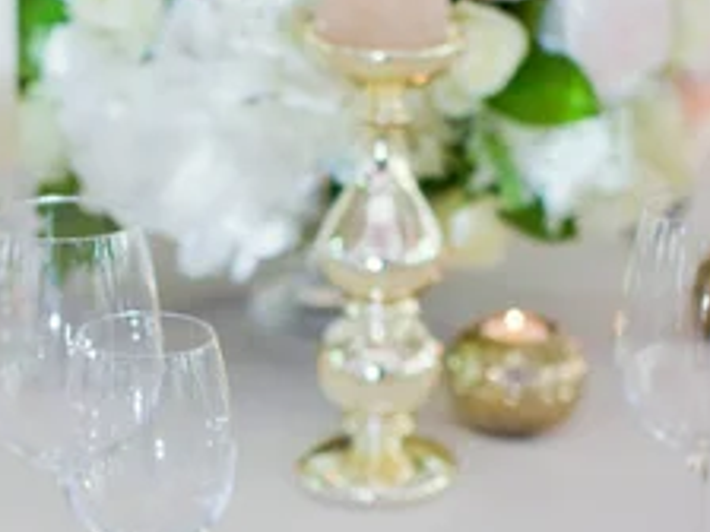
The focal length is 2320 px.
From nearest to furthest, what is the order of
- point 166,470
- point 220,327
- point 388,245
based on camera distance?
1. point 166,470
2. point 388,245
3. point 220,327

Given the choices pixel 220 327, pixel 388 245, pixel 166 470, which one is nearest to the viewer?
pixel 166 470

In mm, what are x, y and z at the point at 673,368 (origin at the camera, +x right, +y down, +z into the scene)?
(188, 61, 1378)

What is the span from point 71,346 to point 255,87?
1.55 ft

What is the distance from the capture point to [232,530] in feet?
4.98

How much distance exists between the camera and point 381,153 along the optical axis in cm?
159

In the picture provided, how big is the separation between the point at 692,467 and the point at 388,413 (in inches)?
8.2

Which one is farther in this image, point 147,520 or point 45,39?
point 45,39

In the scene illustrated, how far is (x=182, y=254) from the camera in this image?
1682 millimetres

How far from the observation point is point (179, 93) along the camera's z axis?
1650 millimetres

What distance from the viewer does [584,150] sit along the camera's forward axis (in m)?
1.70

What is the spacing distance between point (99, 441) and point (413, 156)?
1.99ft

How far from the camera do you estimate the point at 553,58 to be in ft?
5.53

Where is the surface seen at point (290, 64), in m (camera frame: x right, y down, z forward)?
(-0.05, -0.14, 1.65)

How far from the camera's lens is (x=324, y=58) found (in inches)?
63.1

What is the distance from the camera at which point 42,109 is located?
177cm

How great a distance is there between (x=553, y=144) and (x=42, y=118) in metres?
0.39

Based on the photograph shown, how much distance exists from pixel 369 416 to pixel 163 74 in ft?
0.94

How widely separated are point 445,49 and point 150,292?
32 centimetres

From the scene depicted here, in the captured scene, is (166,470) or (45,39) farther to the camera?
(45,39)

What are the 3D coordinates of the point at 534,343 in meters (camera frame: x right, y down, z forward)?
(0.13, 0.06, 1.66)

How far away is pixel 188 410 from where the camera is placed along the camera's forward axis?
115 centimetres

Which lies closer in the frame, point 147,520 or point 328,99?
point 147,520
